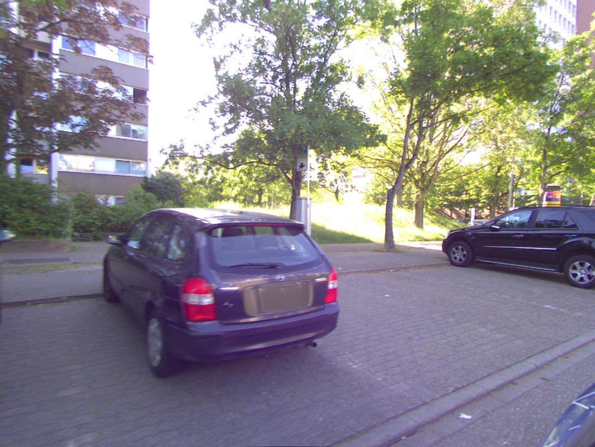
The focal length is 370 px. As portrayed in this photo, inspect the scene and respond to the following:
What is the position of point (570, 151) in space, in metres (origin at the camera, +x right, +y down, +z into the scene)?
(13.59, -3.44, 18.73)

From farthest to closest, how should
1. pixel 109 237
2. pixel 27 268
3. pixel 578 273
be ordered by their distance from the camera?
1. pixel 578 273
2. pixel 27 268
3. pixel 109 237

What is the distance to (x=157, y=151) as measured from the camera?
53.3 feet

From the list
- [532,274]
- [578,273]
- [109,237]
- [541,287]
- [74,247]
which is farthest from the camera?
[74,247]

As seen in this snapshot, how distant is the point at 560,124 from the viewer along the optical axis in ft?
61.9

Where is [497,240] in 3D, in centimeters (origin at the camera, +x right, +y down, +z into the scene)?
(521, 41, 978)

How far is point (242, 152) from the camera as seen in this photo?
13.9 meters

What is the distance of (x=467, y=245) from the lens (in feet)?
34.4

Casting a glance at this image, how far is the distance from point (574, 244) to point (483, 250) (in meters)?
2.12

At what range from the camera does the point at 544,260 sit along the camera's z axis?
29.2ft

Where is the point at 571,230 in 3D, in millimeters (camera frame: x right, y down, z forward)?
(6130, 139, 8429)

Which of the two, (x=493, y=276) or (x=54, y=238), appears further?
(x=54, y=238)

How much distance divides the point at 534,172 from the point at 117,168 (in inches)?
1183

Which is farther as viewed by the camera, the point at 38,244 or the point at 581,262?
the point at 38,244

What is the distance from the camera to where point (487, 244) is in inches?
391

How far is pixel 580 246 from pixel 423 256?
3859 mm

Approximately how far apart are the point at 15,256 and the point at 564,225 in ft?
41.8

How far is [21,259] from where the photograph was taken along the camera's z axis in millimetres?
8046

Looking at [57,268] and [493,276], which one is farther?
[493,276]

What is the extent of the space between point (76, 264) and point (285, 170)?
10.1 m

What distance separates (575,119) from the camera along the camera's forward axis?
1823 cm

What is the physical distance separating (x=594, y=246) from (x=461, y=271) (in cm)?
269

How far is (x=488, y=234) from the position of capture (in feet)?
32.7
